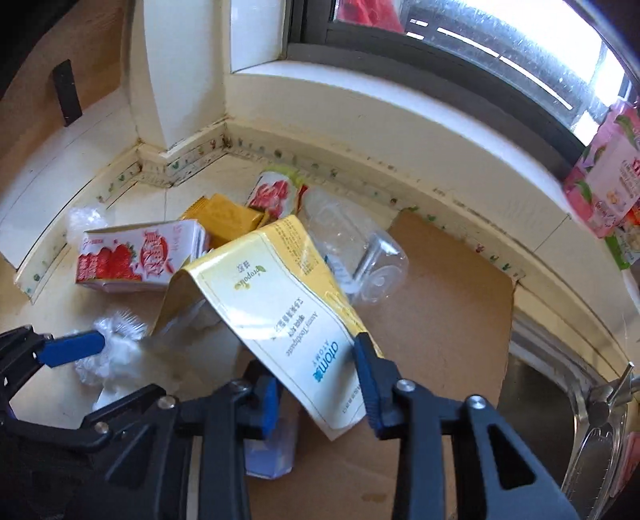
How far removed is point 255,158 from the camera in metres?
0.291

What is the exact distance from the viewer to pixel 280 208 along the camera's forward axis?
227mm

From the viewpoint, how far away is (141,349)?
0.156 m

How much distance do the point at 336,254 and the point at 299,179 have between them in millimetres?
119

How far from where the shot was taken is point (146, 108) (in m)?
0.186

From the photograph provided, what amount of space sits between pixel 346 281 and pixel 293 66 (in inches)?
11.85

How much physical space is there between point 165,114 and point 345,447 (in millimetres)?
366

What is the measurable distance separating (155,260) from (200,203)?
3.00 inches

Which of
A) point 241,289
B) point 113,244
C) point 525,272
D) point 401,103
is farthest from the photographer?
point 525,272

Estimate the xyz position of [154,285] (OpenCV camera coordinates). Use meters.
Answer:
(-0.124, 0.008, 0.155)

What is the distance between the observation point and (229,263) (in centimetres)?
9.3

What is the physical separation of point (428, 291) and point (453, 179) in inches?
4.76

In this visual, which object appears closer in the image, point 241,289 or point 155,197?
point 241,289

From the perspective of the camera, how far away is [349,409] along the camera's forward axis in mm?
114

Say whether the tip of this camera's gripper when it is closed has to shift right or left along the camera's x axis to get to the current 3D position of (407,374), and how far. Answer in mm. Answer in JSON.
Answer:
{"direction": "right", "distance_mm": 64}

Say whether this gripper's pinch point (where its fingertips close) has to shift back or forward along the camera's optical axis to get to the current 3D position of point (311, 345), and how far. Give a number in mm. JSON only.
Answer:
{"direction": "back", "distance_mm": 25}

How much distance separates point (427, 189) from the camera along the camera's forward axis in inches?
9.21

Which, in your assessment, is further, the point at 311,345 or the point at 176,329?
the point at 176,329

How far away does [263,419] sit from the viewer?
6.8 centimetres

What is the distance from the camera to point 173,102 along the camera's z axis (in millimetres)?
195

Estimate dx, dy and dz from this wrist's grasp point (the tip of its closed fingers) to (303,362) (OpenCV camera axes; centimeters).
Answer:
(-0.8, 0.1, -3.0)

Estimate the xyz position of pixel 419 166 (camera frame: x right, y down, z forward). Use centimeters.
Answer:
(10.4, -11.3, 22.3)

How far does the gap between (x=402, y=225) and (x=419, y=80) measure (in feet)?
0.679

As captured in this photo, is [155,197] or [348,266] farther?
[155,197]

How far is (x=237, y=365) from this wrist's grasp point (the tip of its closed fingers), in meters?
0.075

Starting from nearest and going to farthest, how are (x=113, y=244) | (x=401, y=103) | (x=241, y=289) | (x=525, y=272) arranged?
(x=241, y=289)
(x=113, y=244)
(x=401, y=103)
(x=525, y=272)

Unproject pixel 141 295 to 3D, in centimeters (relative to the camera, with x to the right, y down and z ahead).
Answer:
(-16.3, 1.9, 18.0)
